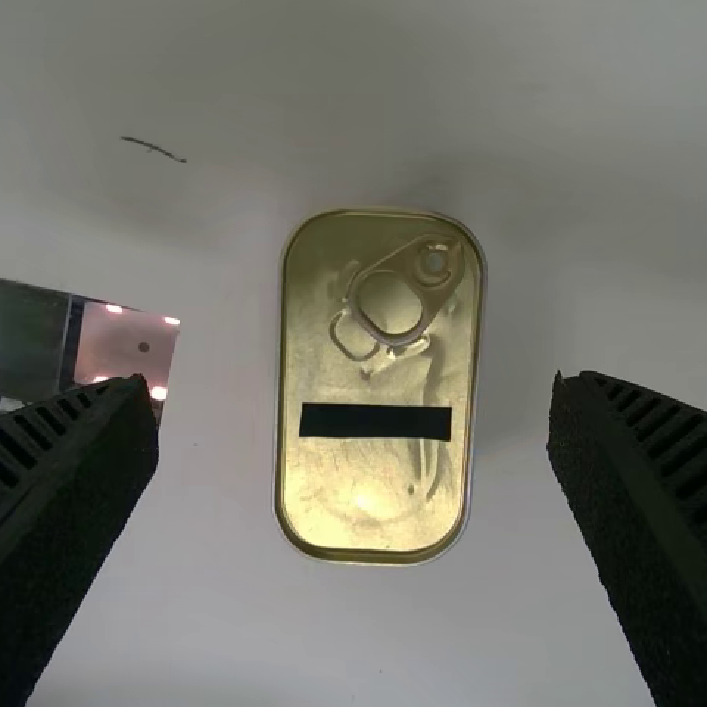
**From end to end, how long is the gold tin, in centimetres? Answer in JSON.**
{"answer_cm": 9.9}

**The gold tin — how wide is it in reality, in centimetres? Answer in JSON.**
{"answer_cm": 5.4}

